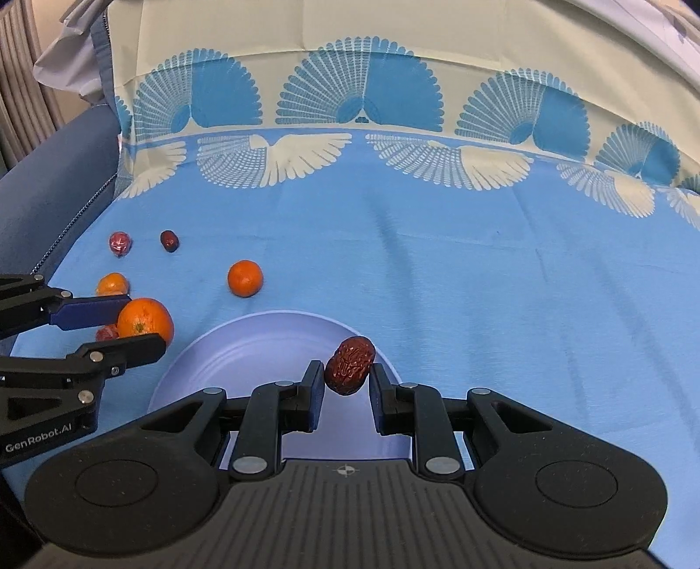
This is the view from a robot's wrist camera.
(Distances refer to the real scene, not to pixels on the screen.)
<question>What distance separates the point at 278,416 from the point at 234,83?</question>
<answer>56.2 centimeters</answer>
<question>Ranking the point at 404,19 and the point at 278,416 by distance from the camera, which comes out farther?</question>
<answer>the point at 404,19</answer>
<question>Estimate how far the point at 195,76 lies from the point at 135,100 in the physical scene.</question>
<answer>13.2 centimeters</answer>
